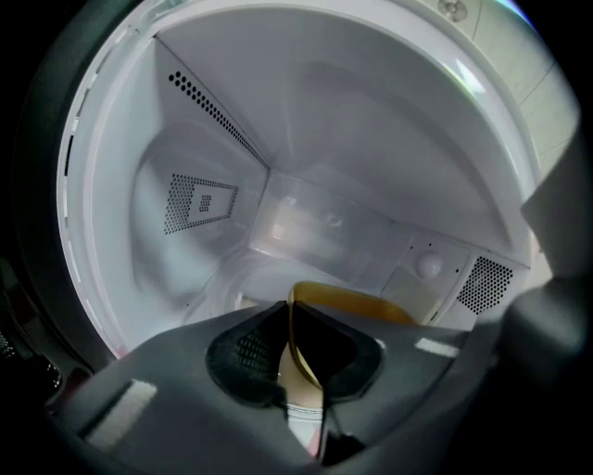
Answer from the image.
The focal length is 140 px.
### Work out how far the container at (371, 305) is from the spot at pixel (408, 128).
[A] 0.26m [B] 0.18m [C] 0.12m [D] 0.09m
[B] 0.18m

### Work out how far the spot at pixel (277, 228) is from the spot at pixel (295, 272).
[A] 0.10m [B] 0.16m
[A] 0.10m

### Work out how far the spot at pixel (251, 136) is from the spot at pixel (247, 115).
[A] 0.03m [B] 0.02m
[A] 0.03m

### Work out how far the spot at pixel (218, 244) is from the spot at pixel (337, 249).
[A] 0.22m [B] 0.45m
[A] 0.22m

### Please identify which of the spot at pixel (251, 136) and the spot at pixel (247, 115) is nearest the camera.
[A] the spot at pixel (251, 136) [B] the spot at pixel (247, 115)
[B] the spot at pixel (247, 115)

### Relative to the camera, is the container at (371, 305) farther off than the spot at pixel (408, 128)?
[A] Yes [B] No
[A] Yes

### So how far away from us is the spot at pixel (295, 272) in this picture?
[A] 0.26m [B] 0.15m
[A] 0.26m

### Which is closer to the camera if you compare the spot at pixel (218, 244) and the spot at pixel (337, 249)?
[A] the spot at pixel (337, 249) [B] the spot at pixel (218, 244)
[B] the spot at pixel (218, 244)

